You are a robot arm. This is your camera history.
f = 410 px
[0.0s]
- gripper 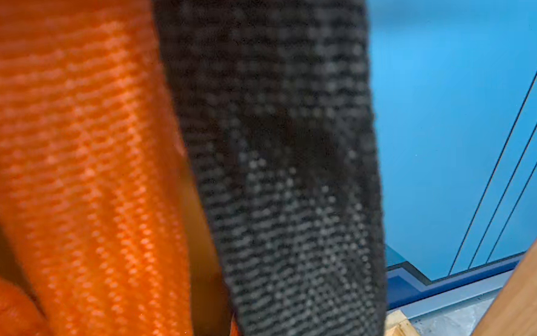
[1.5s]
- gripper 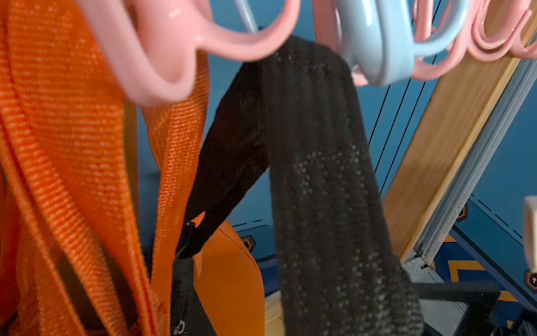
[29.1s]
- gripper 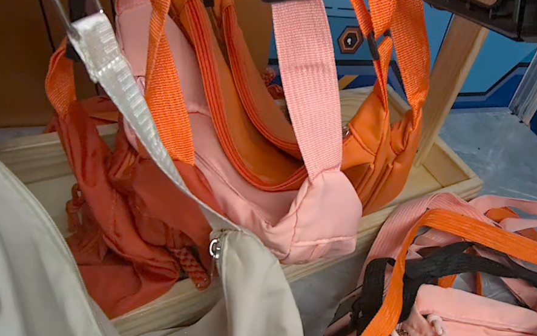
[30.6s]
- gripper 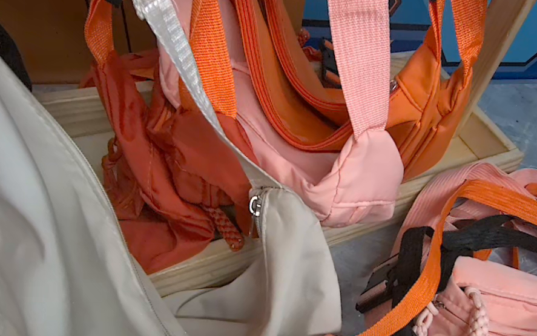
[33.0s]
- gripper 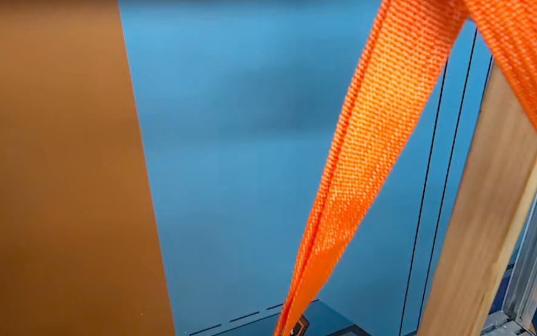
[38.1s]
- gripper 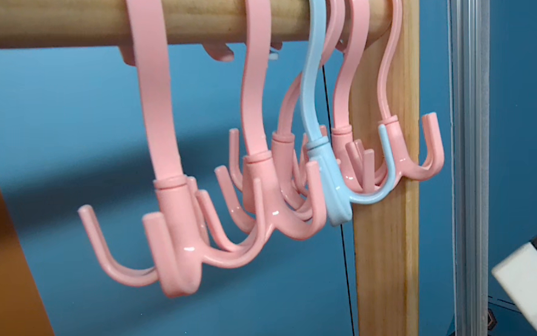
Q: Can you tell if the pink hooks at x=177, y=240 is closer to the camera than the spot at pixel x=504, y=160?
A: Yep.
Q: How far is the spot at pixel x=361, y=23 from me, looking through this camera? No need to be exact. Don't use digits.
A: Twenty centimetres.
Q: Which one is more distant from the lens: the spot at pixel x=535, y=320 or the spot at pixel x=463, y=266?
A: The spot at pixel x=463, y=266.
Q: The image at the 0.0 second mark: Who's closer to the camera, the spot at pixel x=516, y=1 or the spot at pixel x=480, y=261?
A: The spot at pixel x=516, y=1.
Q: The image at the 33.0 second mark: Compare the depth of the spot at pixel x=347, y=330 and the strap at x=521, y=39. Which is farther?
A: The spot at pixel x=347, y=330.
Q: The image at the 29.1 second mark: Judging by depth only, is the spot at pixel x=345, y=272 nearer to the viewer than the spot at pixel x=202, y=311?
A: Nope.
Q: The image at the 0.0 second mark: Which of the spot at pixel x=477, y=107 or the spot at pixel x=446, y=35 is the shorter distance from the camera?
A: The spot at pixel x=446, y=35.
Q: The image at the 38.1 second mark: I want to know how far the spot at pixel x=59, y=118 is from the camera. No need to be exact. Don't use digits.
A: Thirty-five centimetres.
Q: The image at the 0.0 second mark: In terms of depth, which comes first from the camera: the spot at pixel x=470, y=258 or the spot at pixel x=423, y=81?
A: The spot at pixel x=423, y=81.
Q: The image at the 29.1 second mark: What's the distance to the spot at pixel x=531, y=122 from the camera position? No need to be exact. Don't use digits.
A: Eighty-five centimetres.
